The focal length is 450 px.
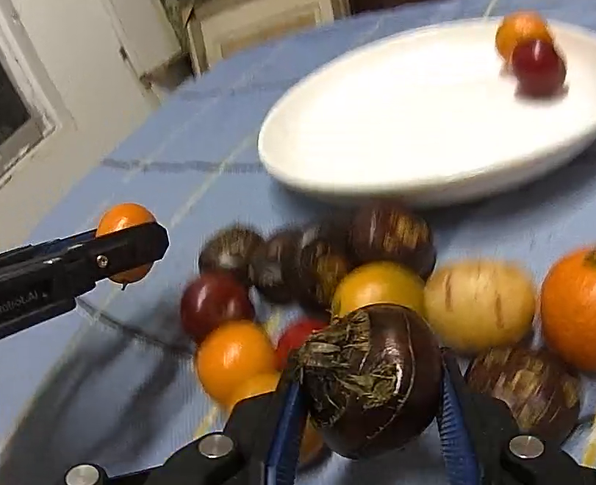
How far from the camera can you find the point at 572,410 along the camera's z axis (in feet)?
0.385

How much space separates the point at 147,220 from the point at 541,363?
0.186 metres

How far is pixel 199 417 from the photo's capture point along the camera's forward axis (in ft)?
0.653

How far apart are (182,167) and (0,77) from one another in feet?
3.849

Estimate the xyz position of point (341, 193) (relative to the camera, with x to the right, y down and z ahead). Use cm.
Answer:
(2.1, -2.5, 22.4)

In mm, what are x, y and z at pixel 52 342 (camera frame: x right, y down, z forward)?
(-193, 75, 308)

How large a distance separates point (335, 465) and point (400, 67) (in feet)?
1.093

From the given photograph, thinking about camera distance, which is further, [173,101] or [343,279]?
[173,101]

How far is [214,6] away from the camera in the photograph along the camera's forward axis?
1363 millimetres

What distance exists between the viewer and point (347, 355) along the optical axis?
11.0 cm

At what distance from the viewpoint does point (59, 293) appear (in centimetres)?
14.7

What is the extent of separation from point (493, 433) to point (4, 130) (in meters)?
1.535

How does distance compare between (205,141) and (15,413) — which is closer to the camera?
(15,413)

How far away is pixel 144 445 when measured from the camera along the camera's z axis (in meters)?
0.199

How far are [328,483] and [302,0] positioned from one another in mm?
1309

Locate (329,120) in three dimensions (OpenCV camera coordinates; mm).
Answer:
(24, -97, 353)

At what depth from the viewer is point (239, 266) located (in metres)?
0.244

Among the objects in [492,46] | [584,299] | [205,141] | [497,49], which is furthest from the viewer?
[205,141]

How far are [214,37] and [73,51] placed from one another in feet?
1.604

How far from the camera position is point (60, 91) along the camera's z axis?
4.072 feet

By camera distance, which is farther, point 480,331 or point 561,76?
point 561,76

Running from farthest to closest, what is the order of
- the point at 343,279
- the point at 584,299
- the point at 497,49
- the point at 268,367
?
the point at 497,49
the point at 343,279
the point at 268,367
the point at 584,299

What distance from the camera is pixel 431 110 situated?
0.315m
